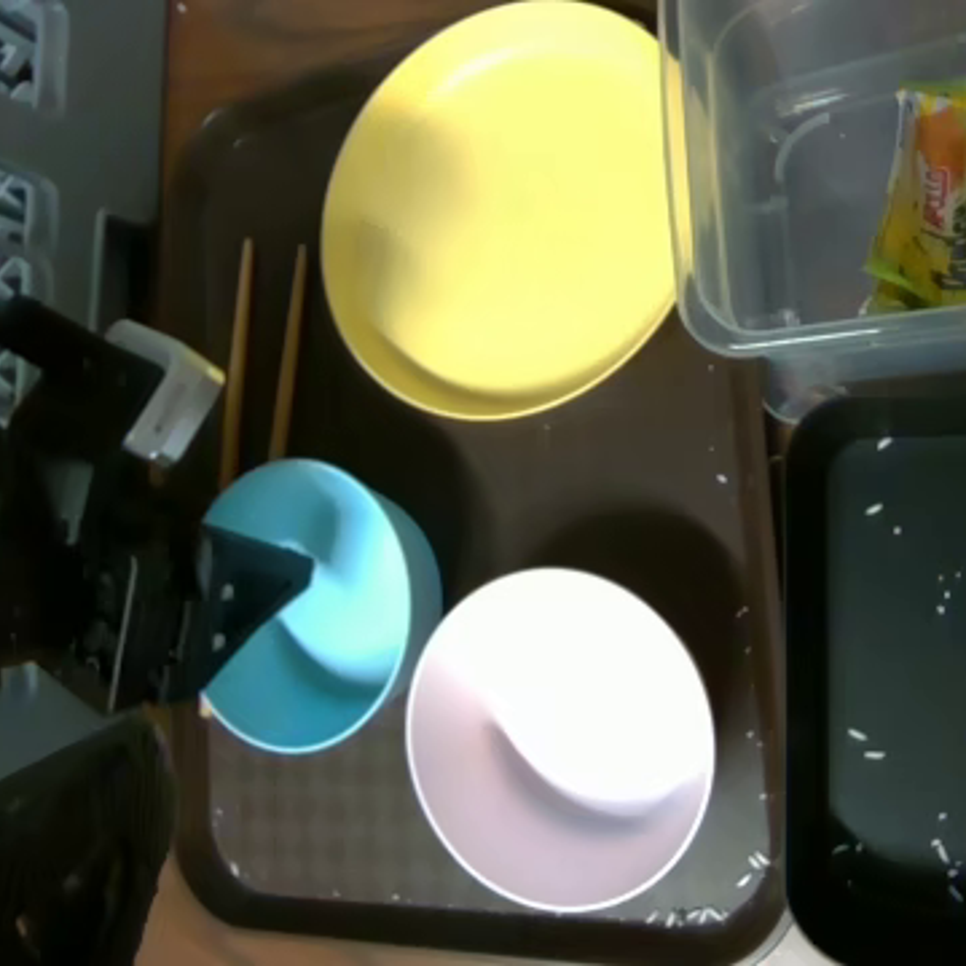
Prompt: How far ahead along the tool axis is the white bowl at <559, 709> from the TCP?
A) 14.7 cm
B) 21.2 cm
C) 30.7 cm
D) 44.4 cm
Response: B

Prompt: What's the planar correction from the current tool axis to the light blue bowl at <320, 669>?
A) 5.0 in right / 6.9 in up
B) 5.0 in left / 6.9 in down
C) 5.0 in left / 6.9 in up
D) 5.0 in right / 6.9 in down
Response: B

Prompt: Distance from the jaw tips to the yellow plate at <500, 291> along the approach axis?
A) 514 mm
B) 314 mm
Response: B

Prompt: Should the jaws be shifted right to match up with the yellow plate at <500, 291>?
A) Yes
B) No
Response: B

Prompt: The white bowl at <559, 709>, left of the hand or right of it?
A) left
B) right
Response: A

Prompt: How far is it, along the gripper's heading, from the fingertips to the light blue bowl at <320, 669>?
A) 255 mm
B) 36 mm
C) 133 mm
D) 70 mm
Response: A

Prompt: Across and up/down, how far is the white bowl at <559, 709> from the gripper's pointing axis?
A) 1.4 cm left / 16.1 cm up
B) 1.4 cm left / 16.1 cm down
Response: B

